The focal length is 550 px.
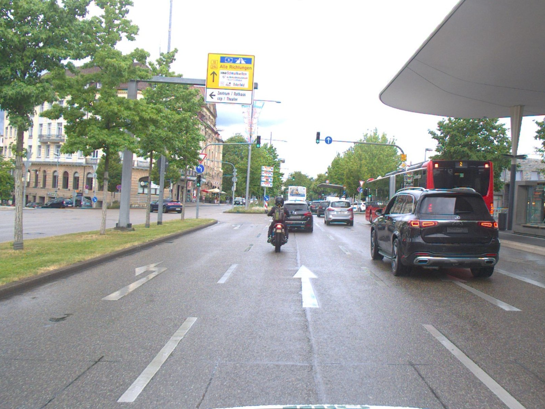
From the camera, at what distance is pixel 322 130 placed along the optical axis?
4179 centimetres

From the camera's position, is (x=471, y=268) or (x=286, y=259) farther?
(x=286, y=259)

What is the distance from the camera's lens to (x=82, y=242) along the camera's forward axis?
17.8 meters

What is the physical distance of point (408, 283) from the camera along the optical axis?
34.9 feet

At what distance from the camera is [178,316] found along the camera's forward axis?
738cm

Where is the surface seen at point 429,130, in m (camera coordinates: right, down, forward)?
(16.07, -7.21, 55.80)

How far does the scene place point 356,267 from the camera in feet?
42.1

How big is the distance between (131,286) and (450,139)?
48872mm

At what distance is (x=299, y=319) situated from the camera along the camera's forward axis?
23.9 feet

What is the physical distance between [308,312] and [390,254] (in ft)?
18.8

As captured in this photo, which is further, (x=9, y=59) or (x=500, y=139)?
(x=500, y=139)

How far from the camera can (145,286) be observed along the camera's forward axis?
380 inches

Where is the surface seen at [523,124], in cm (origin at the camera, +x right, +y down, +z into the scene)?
(1465, -444, 3148)

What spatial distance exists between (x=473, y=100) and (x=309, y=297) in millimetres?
25186

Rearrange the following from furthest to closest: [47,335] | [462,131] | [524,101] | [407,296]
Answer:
[462,131] → [524,101] → [407,296] → [47,335]

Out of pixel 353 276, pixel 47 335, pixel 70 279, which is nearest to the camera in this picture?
pixel 47 335

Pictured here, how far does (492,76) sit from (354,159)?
47.0 m

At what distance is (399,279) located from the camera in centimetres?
1114

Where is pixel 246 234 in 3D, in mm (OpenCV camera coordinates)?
(-1152, 1258, 24091)

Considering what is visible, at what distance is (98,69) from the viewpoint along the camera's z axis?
65.0ft

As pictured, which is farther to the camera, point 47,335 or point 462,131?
point 462,131

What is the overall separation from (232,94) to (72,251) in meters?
9.79

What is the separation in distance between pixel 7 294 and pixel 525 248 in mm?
15742
